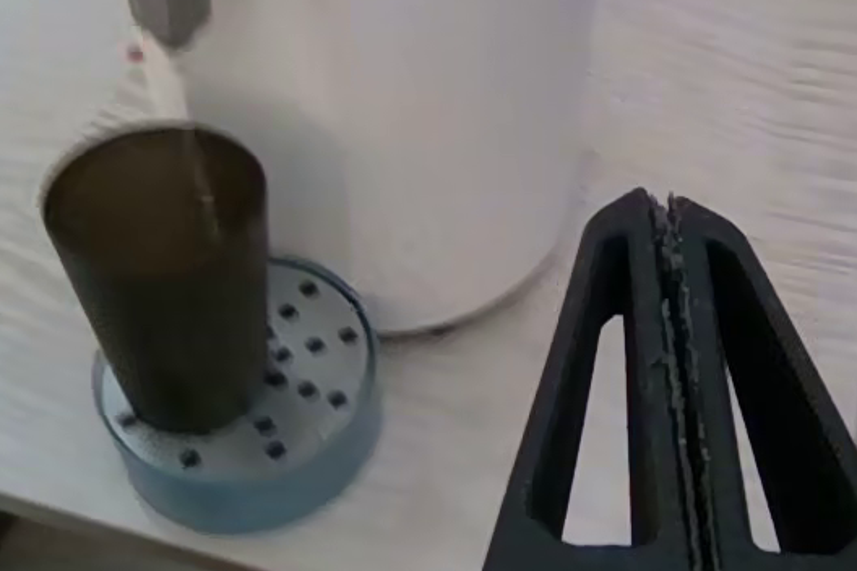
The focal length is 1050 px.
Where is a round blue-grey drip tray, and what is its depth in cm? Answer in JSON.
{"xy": [244, 477], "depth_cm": 42.5}
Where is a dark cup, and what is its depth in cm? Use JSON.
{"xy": [158, 197], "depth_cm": 39.2}
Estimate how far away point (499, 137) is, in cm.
44.8
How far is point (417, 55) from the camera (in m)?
0.399
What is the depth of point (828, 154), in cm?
64.8
